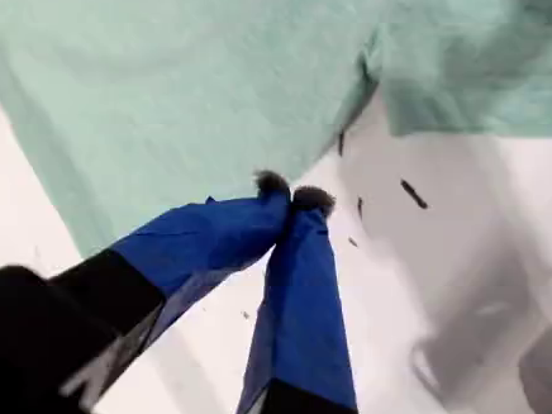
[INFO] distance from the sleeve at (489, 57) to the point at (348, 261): 100 millimeters
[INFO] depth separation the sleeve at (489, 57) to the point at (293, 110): 51 millimeters
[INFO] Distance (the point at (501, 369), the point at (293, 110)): 139 millimeters
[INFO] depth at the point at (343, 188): 268 millimeters
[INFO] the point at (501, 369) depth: 243 millimeters
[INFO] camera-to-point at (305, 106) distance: 273 millimeters
